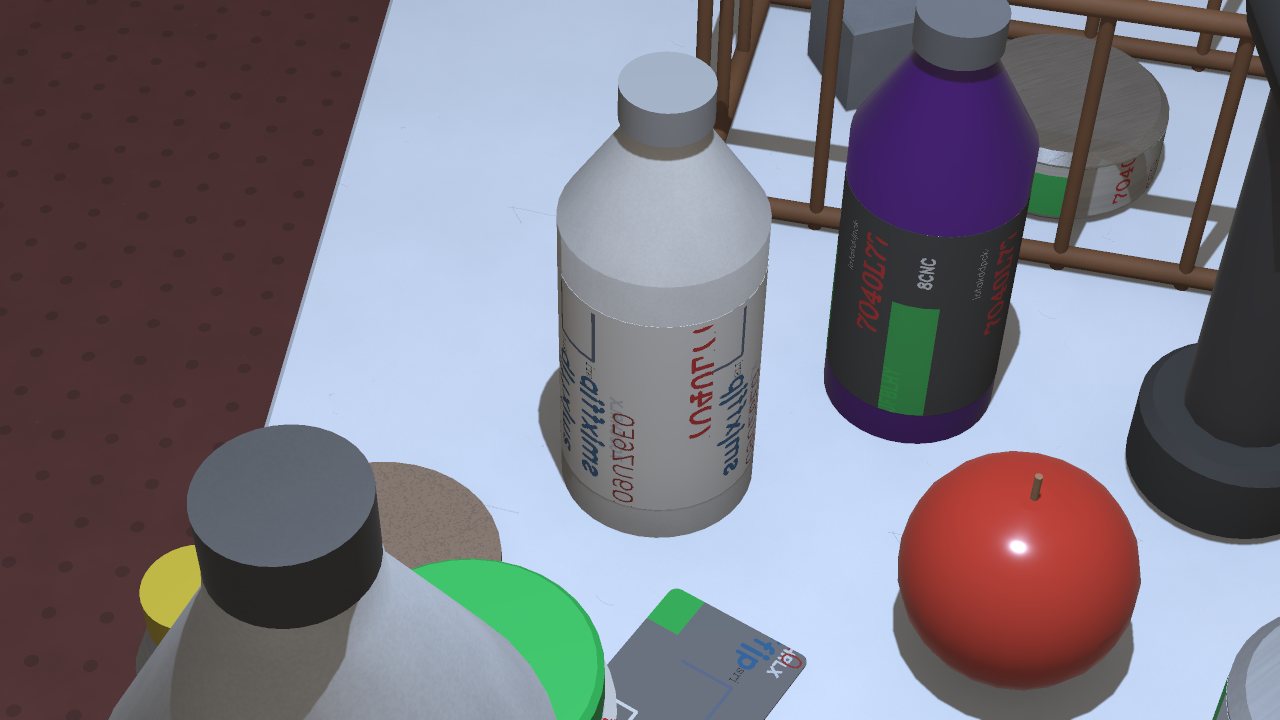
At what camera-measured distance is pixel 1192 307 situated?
2.679 feet

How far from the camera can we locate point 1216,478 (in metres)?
0.713

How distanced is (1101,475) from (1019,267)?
110 mm

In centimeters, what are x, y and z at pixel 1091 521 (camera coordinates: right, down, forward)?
(14.0, 5.0, 65.2)

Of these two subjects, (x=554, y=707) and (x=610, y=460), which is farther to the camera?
(x=610, y=460)

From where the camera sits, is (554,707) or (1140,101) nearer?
(554,707)

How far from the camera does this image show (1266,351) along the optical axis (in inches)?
27.03

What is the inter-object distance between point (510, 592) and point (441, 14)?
0.434 m

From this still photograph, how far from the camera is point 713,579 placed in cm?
72.0

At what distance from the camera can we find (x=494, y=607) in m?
0.567

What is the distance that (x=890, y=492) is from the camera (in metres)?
0.748

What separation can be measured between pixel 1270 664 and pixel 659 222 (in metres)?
0.219

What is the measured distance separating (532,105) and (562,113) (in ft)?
0.046

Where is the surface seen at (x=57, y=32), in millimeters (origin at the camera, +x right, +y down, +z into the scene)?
(-600, -337, 2168)

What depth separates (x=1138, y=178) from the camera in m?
0.844

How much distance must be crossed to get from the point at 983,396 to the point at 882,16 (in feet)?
0.635

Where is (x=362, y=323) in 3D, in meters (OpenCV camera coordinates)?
(-0.106, -0.014, 0.805)

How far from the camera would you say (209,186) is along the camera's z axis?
200.4 cm

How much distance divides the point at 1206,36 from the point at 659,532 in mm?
356

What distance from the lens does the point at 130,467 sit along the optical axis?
5.759 ft

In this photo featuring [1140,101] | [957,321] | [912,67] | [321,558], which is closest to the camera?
[321,558]

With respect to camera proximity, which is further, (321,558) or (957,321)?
(957,321)

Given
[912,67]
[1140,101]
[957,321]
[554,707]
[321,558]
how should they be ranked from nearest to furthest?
[321,558], [554,707], [912,67], [957,321], [1140,101]
